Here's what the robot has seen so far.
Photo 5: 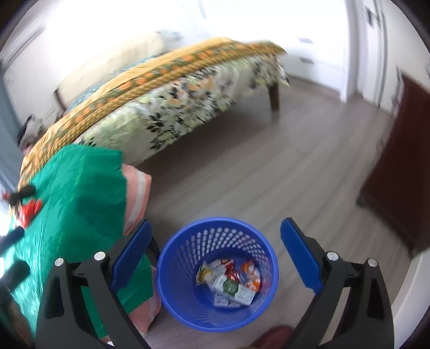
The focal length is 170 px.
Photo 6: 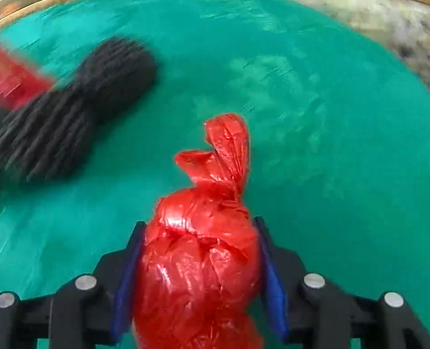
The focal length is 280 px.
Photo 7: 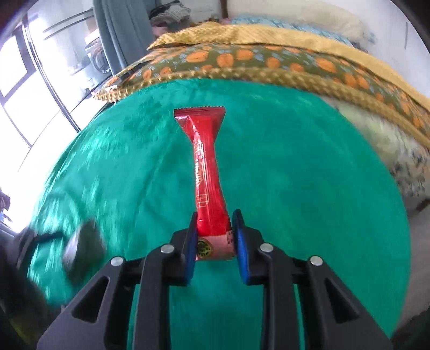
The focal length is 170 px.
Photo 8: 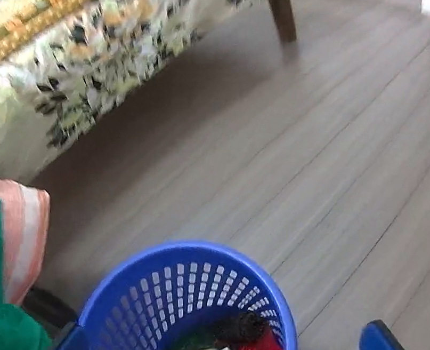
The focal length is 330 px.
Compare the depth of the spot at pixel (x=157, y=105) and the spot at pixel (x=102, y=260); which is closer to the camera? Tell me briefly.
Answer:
The closer one is the spot at pixel (x=102, y=260).
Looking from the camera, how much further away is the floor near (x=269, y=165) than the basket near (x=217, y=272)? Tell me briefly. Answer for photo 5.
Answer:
Around 30.3 centimeters deeper.
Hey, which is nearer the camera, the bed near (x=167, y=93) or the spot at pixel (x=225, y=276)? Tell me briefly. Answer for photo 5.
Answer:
The spot at pixel (x=225, y=276) is in front.
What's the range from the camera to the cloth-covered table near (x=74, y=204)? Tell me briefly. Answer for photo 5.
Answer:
Around 20.1 centimeters.
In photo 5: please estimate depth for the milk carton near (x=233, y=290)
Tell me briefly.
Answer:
Looks like 38.8 centimeters.
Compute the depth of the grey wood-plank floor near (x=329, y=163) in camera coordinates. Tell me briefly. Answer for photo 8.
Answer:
I'd say 72.4 centimeters.
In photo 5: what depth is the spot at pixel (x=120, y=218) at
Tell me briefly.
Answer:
30.3 centimeters.
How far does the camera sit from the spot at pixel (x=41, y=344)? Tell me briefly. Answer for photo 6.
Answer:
9.6 centimeters or so.
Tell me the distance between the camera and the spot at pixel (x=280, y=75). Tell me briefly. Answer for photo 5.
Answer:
The depth is 83.8 centimeters.
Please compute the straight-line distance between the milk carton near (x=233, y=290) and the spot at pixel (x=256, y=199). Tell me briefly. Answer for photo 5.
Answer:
approx 38.3 centimeters
